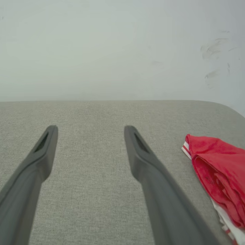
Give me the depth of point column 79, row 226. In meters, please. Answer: 0.208 meters.
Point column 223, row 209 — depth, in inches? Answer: 9.5 inches.
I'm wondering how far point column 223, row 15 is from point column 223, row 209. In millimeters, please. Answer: 594 millimeters.
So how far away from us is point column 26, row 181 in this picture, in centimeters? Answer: 6.3 centimeters.
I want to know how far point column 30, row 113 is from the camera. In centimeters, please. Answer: 42.6 centimeters.
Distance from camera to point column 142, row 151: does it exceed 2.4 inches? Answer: Yes.
